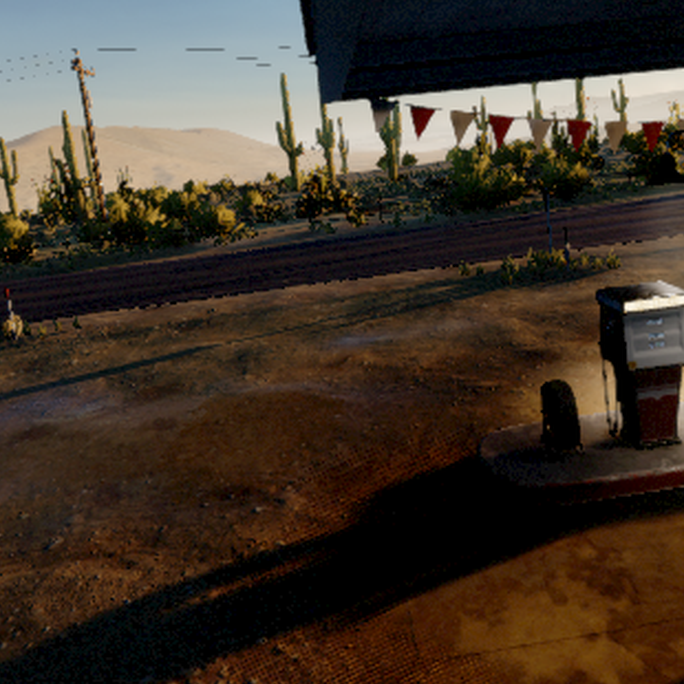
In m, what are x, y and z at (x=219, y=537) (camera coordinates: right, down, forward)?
(-1.09, 1.74, 6.89)

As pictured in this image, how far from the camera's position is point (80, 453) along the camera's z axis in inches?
370

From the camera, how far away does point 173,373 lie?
12.1m

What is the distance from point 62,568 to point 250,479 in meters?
1.96

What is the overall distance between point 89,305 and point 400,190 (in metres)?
27.8

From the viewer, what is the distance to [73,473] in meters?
8.84

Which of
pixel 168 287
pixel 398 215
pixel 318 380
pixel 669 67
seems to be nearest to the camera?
pixel 669 67

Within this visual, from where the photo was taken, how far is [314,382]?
35.2ft

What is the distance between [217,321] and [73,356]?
2.79 meters

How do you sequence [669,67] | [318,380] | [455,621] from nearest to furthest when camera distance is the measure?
[455,621] → [669,67] → [318,380]

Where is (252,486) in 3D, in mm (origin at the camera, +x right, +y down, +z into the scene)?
(-907, 1467, 7804)

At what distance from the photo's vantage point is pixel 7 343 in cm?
1579

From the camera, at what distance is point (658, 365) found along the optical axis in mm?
6570

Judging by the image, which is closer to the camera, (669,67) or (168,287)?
(669,67)

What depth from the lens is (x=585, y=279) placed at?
47.0 feet

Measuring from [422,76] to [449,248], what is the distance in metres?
11.9

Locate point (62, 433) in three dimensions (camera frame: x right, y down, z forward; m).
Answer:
(-3.74, 1.16, 10.19)

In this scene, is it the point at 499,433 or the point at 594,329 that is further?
the point at 594,329

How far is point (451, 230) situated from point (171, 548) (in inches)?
733

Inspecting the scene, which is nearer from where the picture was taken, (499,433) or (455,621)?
(455,621)

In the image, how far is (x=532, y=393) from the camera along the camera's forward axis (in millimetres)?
9119

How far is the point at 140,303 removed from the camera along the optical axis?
58.8ft

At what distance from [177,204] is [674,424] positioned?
3924 cm
